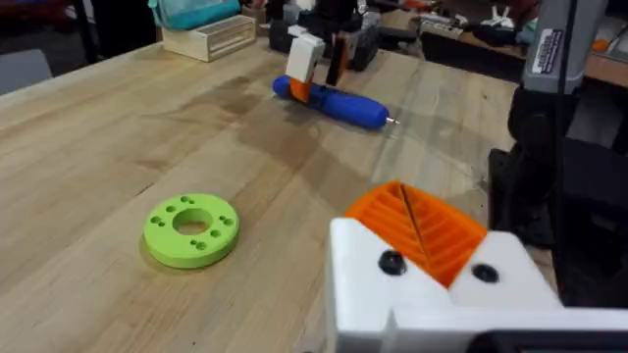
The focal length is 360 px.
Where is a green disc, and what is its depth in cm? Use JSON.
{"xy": [183, 251], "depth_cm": 32.2}
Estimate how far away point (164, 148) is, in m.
0.478
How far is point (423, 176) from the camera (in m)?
0.504
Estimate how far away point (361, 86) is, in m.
0.728
